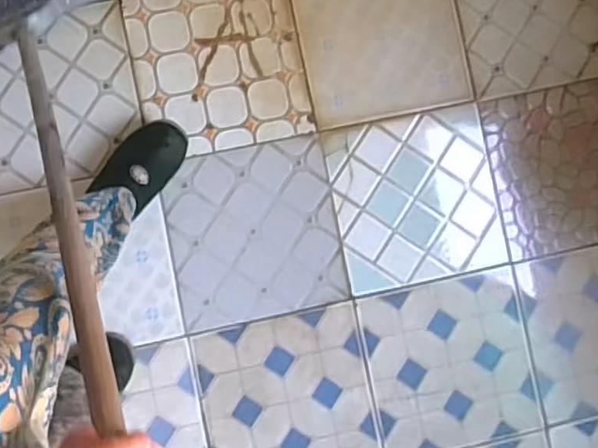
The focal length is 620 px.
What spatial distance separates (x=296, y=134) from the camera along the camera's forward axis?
3.601ft

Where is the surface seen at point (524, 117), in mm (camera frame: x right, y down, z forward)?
(393, -202, 1199)

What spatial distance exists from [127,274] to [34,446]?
0.510 metres

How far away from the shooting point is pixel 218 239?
1.091 meters

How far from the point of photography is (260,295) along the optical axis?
1.123 m

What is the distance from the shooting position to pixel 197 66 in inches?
41.08

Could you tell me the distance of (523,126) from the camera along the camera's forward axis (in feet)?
3.937

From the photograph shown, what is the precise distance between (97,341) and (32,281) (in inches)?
4.42

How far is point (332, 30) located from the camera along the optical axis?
108.1 centimetres

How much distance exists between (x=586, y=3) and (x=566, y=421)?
74.5 centimetres

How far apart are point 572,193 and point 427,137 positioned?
0.286 meters

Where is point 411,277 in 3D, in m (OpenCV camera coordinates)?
(0.183, 0.083, 1.181)

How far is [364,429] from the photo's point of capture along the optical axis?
1.199 meters

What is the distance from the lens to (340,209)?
44.73 inches

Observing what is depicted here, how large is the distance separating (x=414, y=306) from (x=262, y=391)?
0.306m

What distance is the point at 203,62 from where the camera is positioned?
3.426 feet

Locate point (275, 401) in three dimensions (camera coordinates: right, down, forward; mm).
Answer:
(-55, 299, 1157)

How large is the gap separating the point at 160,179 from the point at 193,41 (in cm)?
25.6
